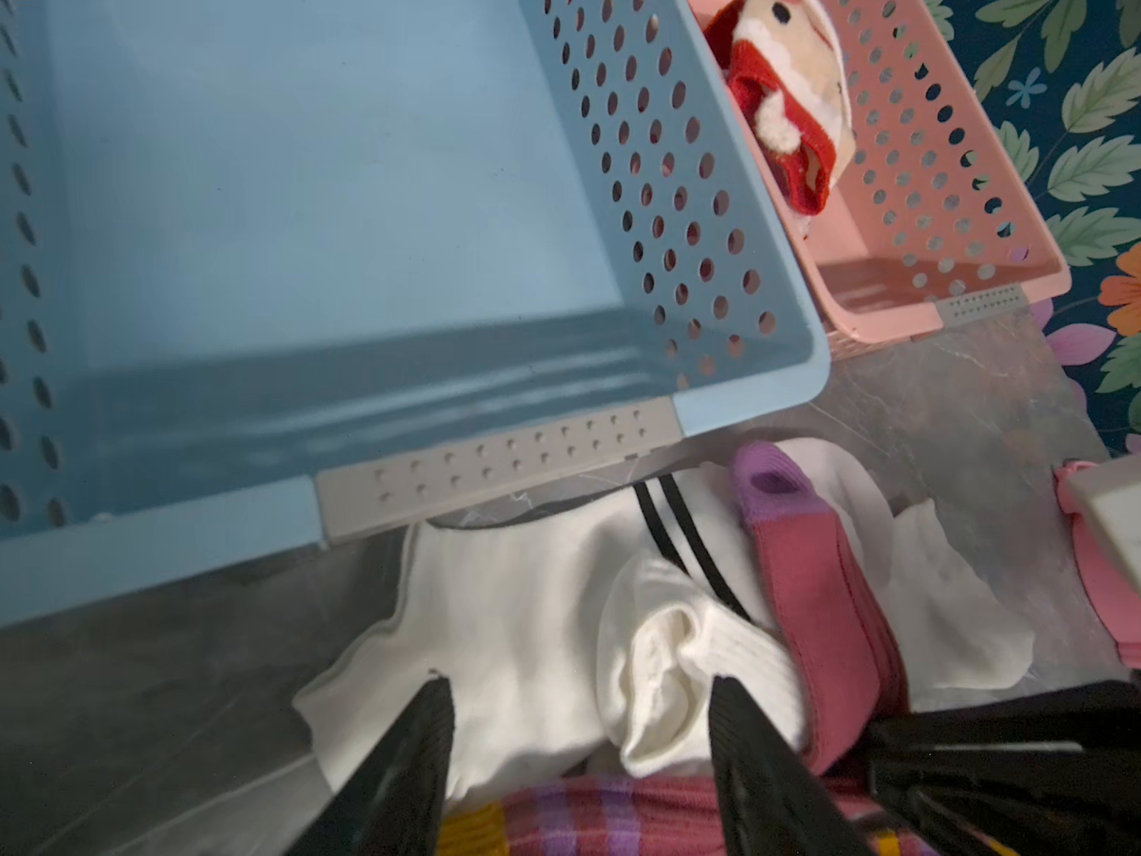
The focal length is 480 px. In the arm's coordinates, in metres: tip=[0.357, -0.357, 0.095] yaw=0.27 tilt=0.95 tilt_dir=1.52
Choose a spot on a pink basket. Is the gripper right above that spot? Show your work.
Pink basket: pixel (929, 247)
Going straight down, the gripper lands at: (496, 681)
Error right in the picture ≈ 0.246 m
Error up in the picture ≈ 0.226 m
Picture right, in the arm's axes = (cos(yaw), sin(yaw)) = (cos(0.27), sin(0.27)) = (0.964, 0.267)
Picture up, in the arm's axes = (-sin(yaw), cos(yaw)) = (-0.267, 0.964)
Move = error right · picture right + error up · picture up = 0.246 · (0.964, 0.267) + 0.226 · (-0.267, 0.964) = (0.177, 0.284) m
Goal = tip + move = (0.357, -0.357) + (0.177, 0.284) = (0.534, -0.073) m
Length of the move = √(0.177² + 0.284²) = 0.335 m
Lined up (within 0.02 m)? 0.335 ≥ 0.02, so no
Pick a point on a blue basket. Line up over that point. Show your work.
Blue basket: pixel (330, 257)
Going straight down, the gripper lands at: (496, 681)
Error right in the picture ≈ -0.076 m
Error up in the picture ≈ 0.136 m
Picture right, in the arm's axes = (cos(yaw), sin(yaw)) = (cos(0.27), sin(0.27)) = (0.964, 0.267)
Picture up, in the arm's axes = (-sin(yaw), cos(yaw)) = (-0.267, 0.964)
Move = error right · picture right + error up · picture up = -0.076 · (0.964, 0.267) + 0.136 · (-0.267, 0.964) = (-0.110, 0.111) m
Goal = tip + move = (0.357, -0.357) + (-0.110, 0.111) = (0.247, -0.246) m
Length of the move = √((-0.110)² + 0.111²) = 0.156 m
Already lined up (within 0.02 m)? 0.156 ≥ 0.02, so no
